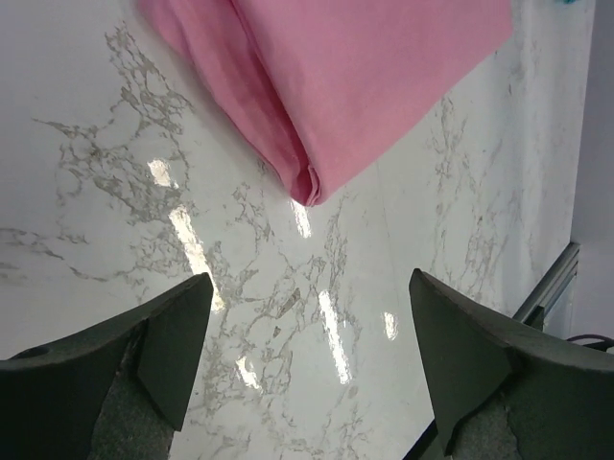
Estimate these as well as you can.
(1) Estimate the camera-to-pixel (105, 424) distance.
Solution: 73 millimetres
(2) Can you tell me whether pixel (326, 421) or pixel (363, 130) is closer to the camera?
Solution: pixel (363, 130)
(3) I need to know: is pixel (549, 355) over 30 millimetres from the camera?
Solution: yes
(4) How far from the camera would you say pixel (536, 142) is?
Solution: 507 millimetres
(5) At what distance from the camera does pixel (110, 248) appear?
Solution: 181 millimetres
